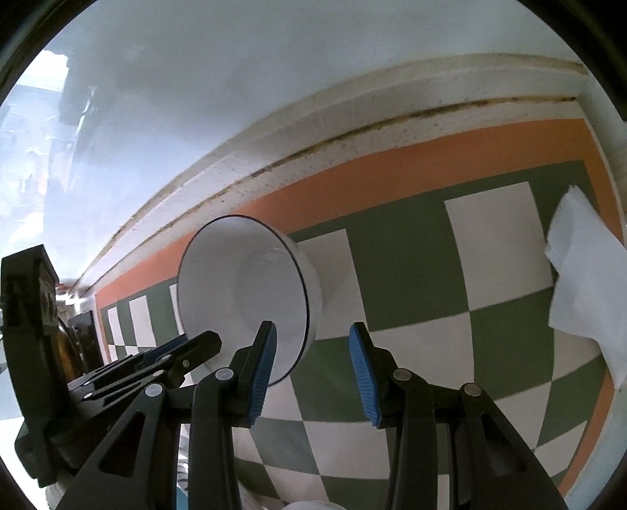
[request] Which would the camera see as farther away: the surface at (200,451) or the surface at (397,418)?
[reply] the surface at (397,418)
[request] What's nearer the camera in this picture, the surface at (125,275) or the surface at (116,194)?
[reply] the surface at (116,194)
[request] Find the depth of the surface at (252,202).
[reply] ~206 mm
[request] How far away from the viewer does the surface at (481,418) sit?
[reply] ~51 mm
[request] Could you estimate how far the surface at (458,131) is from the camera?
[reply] ~135 mm
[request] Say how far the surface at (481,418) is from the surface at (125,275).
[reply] ~467 mm
